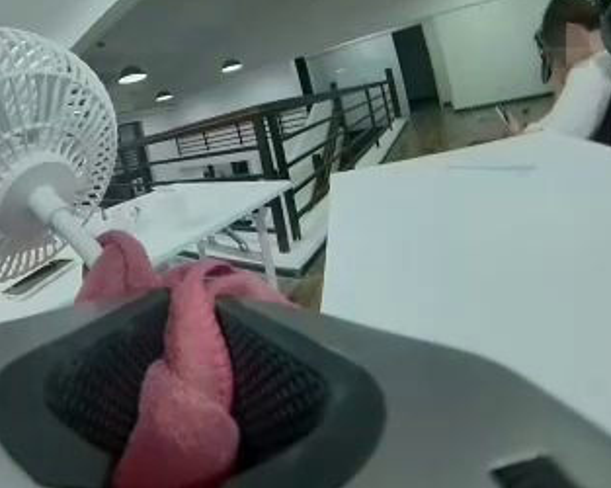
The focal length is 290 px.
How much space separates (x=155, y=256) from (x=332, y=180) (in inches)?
17.96

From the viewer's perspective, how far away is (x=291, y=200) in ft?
5.944

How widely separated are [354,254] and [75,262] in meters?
0.493

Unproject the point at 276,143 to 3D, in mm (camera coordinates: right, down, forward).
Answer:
(-151, -573, 1655)

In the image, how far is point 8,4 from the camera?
164.9 cm

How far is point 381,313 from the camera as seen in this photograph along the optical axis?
12.50 inches

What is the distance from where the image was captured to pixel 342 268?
400 millimetres

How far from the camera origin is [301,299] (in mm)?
1535

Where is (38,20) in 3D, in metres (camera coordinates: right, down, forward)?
(-3.130, -2.575, 1.824)

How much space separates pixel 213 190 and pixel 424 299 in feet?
2.437

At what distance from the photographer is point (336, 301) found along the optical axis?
1.129 ft

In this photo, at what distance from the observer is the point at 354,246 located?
44.4cm

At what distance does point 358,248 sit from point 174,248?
317 millimetres

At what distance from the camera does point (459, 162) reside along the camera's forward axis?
25.52 inches

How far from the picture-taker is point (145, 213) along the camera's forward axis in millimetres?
654

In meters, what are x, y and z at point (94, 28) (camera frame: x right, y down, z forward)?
(-1.726, -1.792, 1.586)

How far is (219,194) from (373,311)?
629mm
